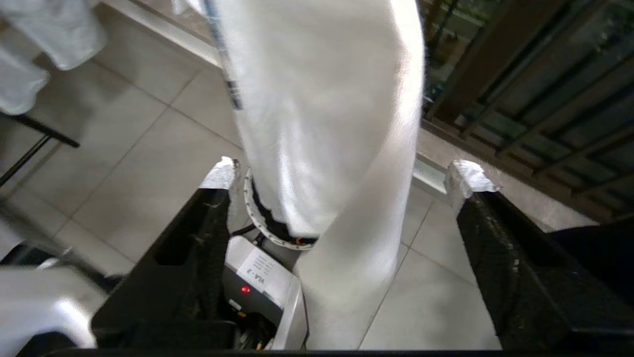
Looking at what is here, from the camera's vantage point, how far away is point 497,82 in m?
0.834

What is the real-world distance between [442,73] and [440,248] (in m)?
0.598

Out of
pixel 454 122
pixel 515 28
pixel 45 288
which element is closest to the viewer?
pixel 45 288

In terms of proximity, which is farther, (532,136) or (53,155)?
(53,155)

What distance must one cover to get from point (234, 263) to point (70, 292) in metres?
0.653

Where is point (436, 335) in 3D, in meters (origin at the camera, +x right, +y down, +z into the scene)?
(0.389, 0.513, 1.039)

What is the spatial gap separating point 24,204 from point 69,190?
0.176m

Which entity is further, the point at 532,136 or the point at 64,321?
the point at 532,136

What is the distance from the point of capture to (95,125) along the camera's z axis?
1.381m

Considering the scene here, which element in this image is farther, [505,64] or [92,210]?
[92,210]

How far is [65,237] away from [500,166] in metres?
1.579

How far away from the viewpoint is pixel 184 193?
128.1 centimetres

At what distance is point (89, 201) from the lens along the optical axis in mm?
1280

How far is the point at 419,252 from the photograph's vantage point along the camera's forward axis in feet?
3.702

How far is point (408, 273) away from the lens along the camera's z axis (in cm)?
110.5

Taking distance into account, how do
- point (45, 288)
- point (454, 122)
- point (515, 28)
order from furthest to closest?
point (454, 122), point (515, 28), point (45, 288)

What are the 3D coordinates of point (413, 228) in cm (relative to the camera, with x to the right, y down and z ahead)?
(34.6, 17.7, 115.4)

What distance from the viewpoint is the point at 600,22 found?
59.4 cm

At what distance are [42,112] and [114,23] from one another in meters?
0.535

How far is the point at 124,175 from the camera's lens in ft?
4.306

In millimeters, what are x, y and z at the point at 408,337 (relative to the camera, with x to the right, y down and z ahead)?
(299, 518, 1038)

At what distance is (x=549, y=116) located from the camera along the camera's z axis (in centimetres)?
79.1

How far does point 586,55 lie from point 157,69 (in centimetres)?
154.2
